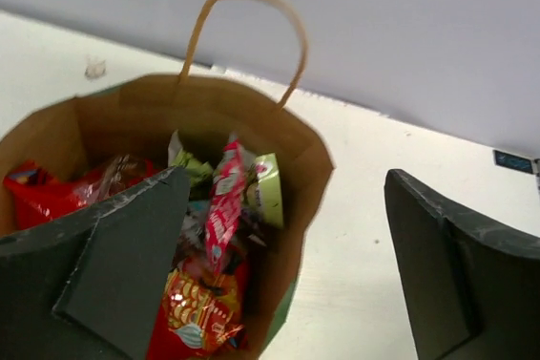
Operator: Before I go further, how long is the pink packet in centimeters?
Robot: 10.2 cm
